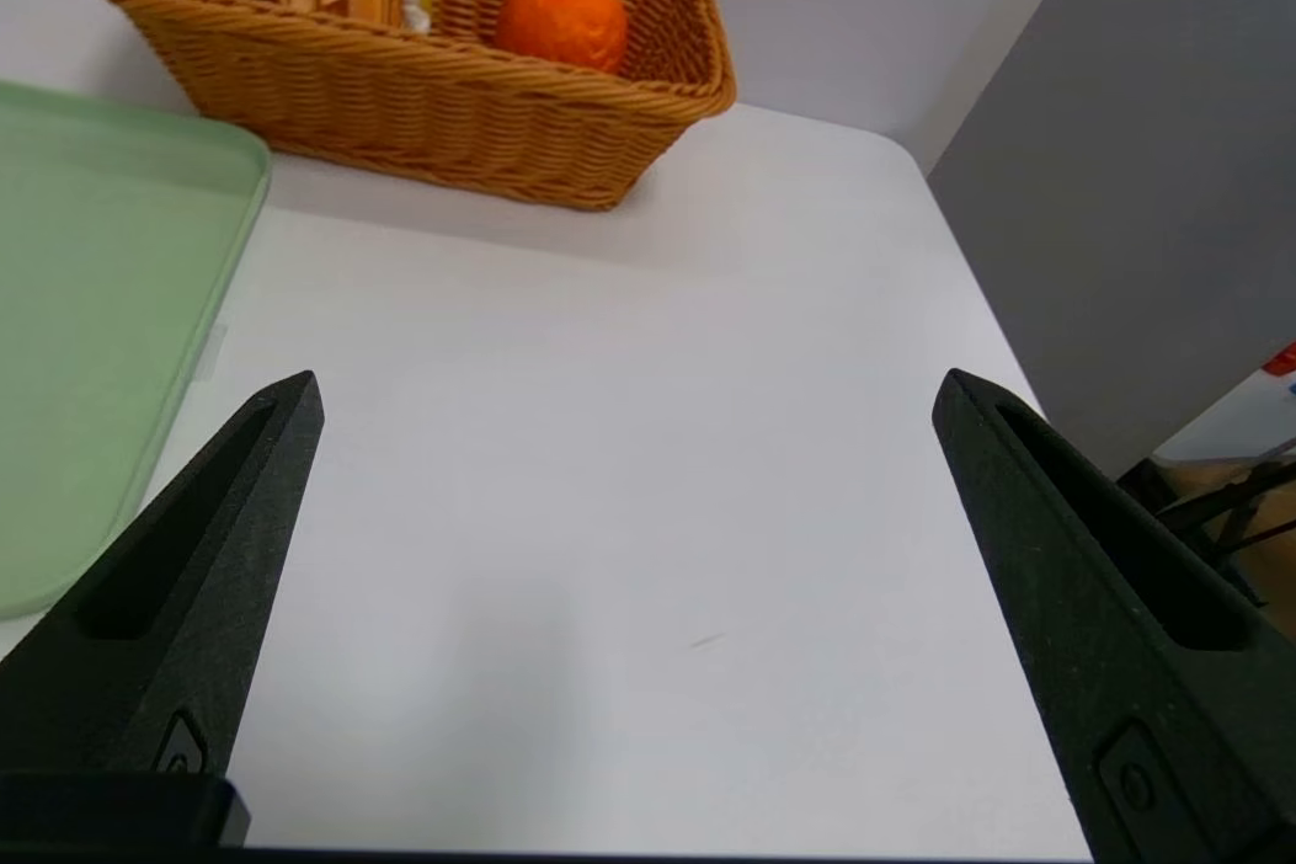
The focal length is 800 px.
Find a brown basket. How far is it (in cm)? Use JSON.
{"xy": [443, 110], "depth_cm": 37.2}
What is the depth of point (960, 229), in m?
0.697
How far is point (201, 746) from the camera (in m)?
0.078
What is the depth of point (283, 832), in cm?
21.7
